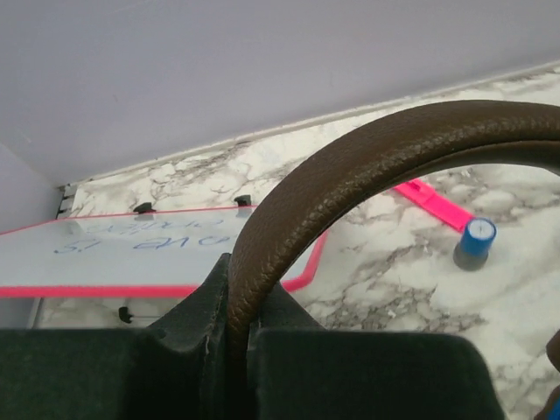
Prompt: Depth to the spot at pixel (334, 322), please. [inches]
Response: ~16.3 in

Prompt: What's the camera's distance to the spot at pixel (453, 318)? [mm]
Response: ~390 mm

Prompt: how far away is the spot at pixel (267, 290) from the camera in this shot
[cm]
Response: ~8.3 cm

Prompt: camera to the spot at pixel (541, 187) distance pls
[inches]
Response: ~17.5 in

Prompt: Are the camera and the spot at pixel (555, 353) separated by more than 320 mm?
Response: No

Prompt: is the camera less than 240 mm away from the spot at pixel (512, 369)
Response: No

